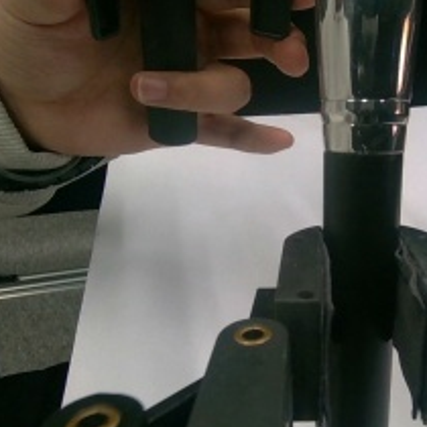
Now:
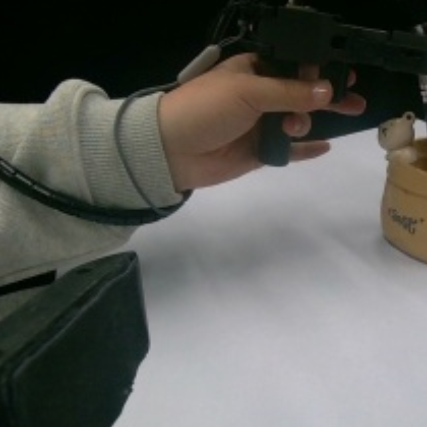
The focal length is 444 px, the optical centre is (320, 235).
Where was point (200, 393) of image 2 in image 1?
hidden
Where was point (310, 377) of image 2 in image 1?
hidden
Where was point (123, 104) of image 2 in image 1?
moved
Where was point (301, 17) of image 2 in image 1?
out of view
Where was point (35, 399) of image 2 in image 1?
on the gripper
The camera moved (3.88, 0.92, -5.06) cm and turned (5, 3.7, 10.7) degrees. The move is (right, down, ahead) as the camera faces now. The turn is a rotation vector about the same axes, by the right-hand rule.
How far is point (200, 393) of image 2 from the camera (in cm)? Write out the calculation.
In image 1: hidden, so can't triangulate
Depth by eye ≈ 24.6 cm
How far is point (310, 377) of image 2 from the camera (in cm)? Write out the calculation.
In image 1: hidden, so can't triangulate
Depth by eye ≈ 25.1 cm
